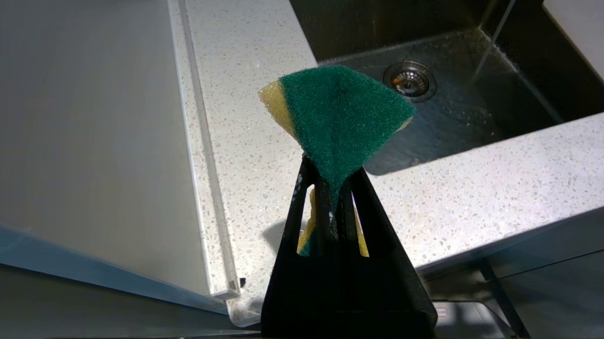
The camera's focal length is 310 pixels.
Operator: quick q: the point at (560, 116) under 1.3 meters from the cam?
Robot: Yep
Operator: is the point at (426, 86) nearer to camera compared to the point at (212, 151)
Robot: Nope
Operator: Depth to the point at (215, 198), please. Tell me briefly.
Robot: Around 0.249 meters.
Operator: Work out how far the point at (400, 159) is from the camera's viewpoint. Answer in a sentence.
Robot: I'd say 0.496 meters.
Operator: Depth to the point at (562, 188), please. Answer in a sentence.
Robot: I'd estimate 0.271 meters.
